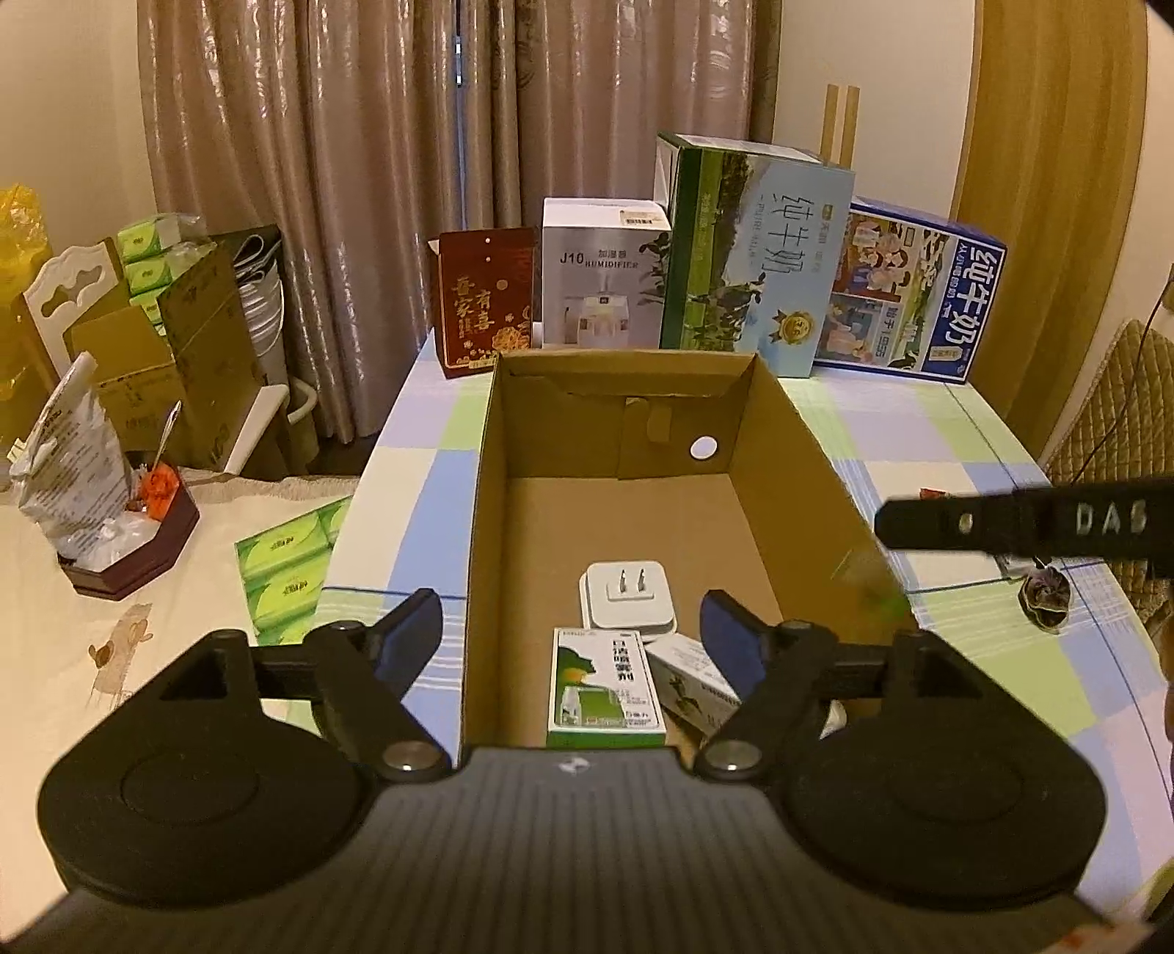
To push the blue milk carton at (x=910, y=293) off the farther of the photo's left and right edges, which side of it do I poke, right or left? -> right
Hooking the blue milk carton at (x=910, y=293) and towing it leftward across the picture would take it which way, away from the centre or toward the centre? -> toward the centre
